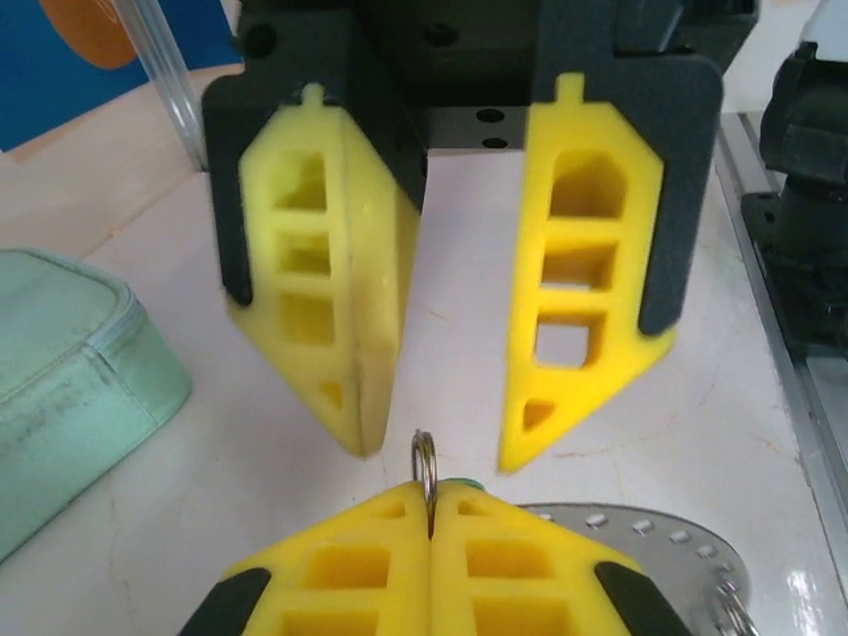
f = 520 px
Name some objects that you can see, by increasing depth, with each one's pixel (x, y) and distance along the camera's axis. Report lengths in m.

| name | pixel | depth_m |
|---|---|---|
| mint green pouch | [86, 376] | 0.322 |
| clear plastic tube | [143, 21] | 0.717 |

